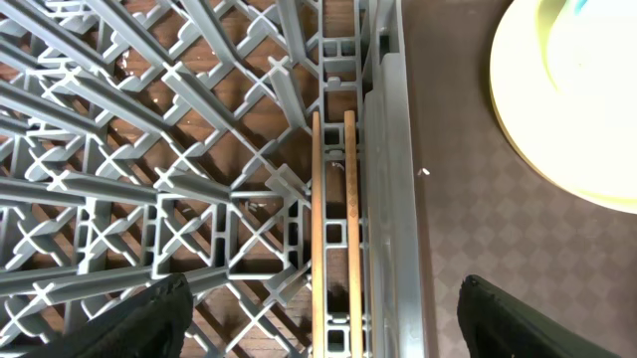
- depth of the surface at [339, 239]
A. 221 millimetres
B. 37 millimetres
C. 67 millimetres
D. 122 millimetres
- A
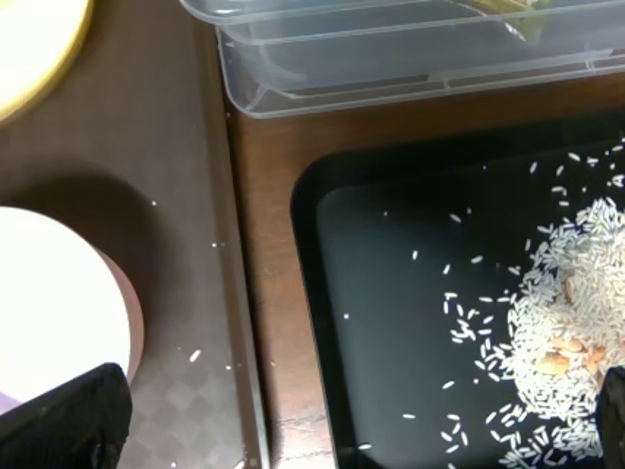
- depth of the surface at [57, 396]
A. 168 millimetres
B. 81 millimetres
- B
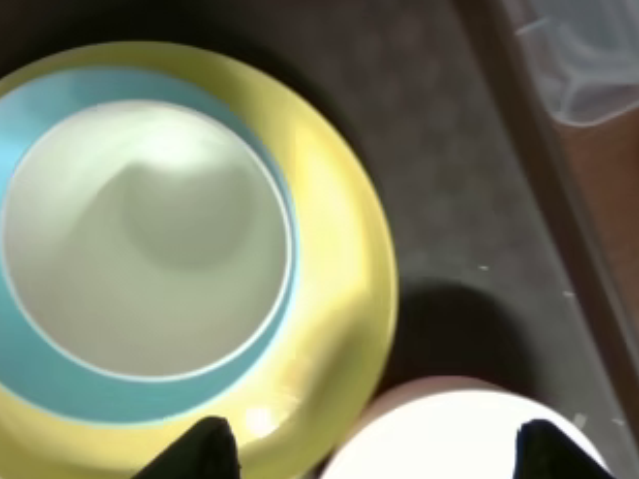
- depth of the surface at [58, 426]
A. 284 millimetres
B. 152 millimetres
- A
